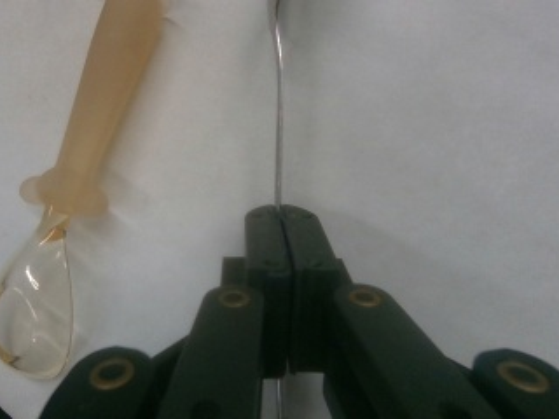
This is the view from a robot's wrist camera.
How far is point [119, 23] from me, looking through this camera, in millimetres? Around 117 millimetres.
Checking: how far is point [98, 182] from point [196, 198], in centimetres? Around 3.3 centimetres.
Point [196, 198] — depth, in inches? Around 4.6 inches.
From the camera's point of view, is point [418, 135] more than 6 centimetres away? Yes.
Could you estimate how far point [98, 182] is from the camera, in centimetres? Around 11.8 centimetres.
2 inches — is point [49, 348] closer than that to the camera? No.
